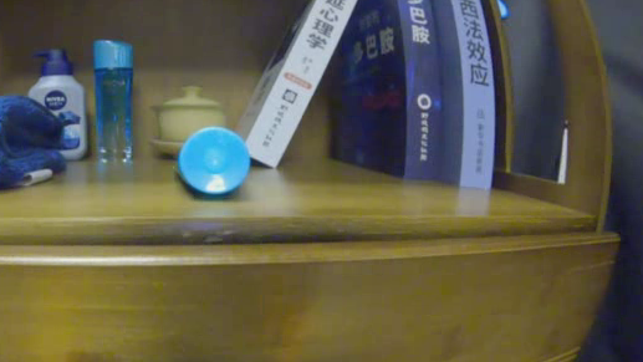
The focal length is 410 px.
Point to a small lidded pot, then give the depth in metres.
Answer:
(188, 113), 0.367 metres

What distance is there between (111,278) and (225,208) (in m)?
0.058

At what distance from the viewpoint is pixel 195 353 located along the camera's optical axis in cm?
12.0

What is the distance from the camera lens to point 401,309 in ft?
0.497

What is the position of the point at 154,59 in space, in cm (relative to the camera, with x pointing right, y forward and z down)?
(-18.4, 44.0, -17.4)

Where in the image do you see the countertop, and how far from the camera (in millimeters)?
(362,213), 167 millimeters

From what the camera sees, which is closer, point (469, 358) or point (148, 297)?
point (148, 297)

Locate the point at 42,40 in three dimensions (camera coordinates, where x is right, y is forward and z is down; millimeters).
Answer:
(-309, 383, -214)

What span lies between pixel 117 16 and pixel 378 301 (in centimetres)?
46.7

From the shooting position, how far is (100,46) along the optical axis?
33.7cm

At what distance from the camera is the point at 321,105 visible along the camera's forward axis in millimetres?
520

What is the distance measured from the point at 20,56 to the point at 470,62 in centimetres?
47.9

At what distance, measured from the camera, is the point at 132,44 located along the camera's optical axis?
1.404 ft

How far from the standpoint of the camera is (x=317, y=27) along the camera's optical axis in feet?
1.107

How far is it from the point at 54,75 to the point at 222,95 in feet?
0.650

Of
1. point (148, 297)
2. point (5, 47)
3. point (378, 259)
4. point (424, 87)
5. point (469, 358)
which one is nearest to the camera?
point (148, 297)

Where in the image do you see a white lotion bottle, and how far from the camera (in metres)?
(60,101), 0.344 metres

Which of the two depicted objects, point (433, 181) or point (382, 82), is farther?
point (382, 82)

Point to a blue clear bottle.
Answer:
(113, 98)

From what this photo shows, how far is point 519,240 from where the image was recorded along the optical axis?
19.1cm

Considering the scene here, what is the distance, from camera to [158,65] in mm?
443
